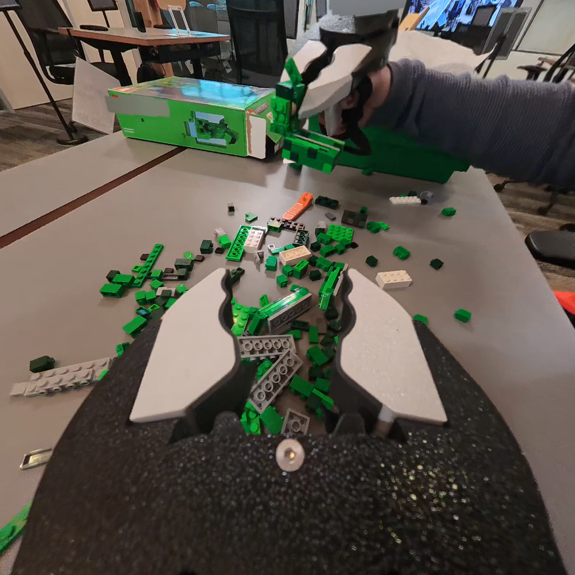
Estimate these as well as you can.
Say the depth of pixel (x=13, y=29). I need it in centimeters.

171.8 cm

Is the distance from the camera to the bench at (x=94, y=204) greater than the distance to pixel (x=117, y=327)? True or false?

True

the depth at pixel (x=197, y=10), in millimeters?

4038 mm

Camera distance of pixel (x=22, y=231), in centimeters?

28.0 cm

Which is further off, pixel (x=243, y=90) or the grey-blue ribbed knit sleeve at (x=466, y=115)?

Pixel (x=243, y=90)

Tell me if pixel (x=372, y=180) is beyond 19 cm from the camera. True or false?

True

